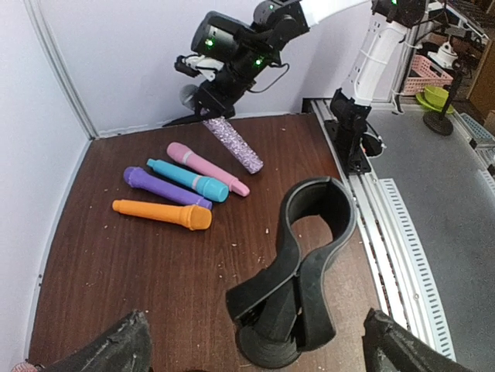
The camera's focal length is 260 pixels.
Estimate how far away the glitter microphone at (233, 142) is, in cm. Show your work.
Real size ≈ 3.9 cm
Edge pixels: (227, 149), (241, 136)
Size in the image = √((241 − 227)² + (149 − 136)²) = 19 px
Depth = focal length × real size ÷ size in the image = 260 × 3.9 ÷ 19 = 53.4 cm
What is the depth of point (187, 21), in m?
0.541
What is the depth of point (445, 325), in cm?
35.0
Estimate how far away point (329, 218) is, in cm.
16.6
